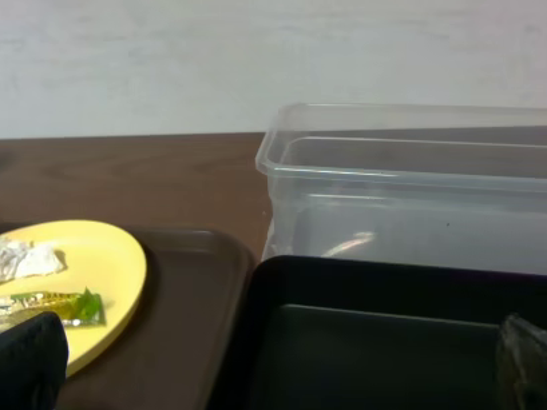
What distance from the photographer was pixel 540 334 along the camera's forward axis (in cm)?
8.1

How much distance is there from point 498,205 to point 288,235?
0.16 metres

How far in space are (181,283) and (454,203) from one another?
21.9 cm

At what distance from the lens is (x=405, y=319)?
12.20 inches

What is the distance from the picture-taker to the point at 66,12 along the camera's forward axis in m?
0.55

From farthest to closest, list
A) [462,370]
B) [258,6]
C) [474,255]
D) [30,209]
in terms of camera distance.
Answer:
1. [258,6]
2. [30,209]
3. [474,255]
4. [462,370]

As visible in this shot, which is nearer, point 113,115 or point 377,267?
point 377,267

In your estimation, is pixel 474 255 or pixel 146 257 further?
pixel 146 257

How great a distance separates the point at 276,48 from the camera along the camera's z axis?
1.815 feet

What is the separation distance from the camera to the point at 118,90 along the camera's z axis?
0.60 meters

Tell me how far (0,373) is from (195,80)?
0.55 meters

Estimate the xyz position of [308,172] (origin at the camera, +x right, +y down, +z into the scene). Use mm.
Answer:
(24, -22, 299)

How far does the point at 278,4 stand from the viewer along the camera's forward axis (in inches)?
20.63

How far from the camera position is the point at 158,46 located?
0.56 m

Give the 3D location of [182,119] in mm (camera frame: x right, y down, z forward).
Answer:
(-129, -122, 614)

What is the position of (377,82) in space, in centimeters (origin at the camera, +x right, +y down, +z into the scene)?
(13.8, -16.3, 56.7)

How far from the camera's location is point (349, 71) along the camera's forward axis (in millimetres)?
562

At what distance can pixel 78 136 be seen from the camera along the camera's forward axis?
640 mm

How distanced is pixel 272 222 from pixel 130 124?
0.33m

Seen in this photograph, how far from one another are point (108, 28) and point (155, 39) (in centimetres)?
6.1

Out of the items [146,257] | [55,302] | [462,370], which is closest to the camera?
[462,370]

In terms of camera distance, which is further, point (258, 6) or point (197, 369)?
point (258, 6)

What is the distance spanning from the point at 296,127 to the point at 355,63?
21.2 cm
